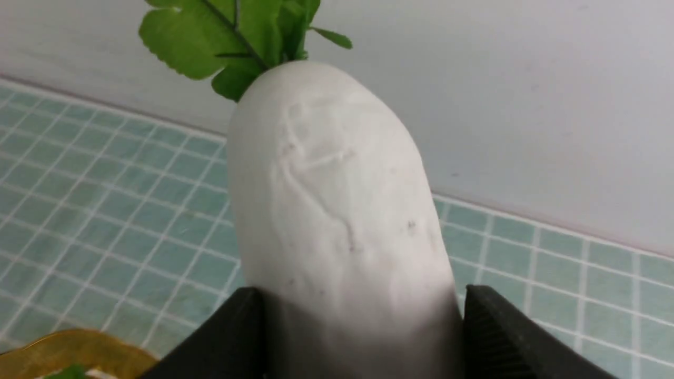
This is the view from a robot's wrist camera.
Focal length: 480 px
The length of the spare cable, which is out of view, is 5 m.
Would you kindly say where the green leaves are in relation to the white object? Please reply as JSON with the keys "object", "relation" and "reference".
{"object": "green leaves", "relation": "on the end of", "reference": "white object"}
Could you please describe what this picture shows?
A black gripper holds a large white radish-like object with green leaves above a green surface with a pale grid, with part of a round yellow-brown dish at the lower left.
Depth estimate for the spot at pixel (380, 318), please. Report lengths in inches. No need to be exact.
About 4 inches.
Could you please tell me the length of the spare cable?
5 m
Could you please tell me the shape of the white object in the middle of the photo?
It is a long, rounded shape, like a cylinder with a domed end.
